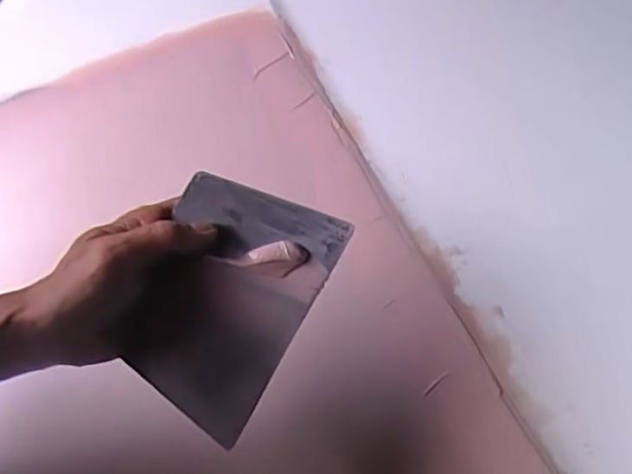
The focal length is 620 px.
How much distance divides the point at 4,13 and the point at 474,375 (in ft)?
3.98

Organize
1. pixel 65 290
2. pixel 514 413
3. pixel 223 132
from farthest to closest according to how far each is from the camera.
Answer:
1. pixel 223 132
2. pixel 514 413
3. pixel 65 290

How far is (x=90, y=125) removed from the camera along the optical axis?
2.045ft

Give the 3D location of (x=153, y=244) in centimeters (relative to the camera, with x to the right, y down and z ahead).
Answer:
(-8.8, 0.4, 33.5)

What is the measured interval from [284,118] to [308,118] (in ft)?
0.10

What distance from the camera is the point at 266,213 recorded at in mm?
354

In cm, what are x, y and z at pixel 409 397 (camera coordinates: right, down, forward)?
(6.5, 11.1, 43.0)

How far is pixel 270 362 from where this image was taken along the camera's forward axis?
0.36 metres

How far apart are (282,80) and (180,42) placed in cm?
10.6

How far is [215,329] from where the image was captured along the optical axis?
0.35m

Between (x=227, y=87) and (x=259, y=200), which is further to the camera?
(x=227, y=87)

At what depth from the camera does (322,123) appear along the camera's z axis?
576mm

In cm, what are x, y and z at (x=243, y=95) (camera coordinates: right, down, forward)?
(-7.1, -13.8, 60.5)

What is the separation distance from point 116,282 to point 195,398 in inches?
3.13

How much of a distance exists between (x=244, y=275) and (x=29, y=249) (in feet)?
1.18

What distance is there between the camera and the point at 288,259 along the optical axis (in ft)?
1.15

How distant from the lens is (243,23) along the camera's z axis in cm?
64.8

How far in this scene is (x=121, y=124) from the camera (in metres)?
0.62

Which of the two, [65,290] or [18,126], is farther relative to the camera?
[18,126]

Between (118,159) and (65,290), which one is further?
(118,159)

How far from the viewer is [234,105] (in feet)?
1.99

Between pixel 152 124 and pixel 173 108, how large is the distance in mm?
26

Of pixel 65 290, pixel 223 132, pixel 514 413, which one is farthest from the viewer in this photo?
pixel 223 132
